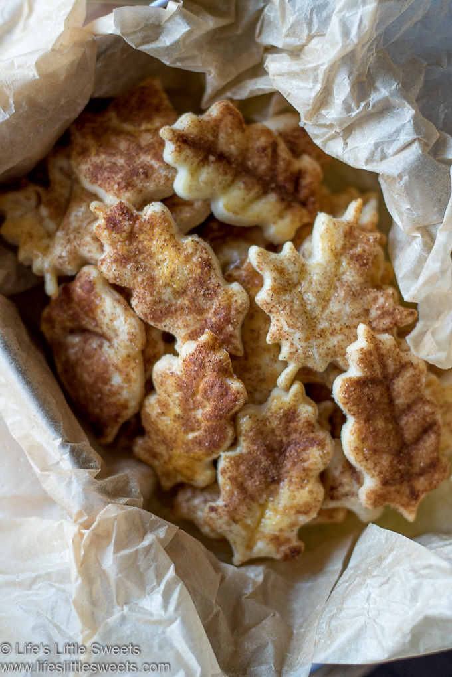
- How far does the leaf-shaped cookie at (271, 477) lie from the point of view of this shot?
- The depth is 0.265 meters.
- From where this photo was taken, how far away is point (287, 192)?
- Maybe 0.273 meters.
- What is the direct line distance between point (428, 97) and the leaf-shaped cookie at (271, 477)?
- Around 0.133 meters.
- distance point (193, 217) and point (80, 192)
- That's roughly 0.041 meters.
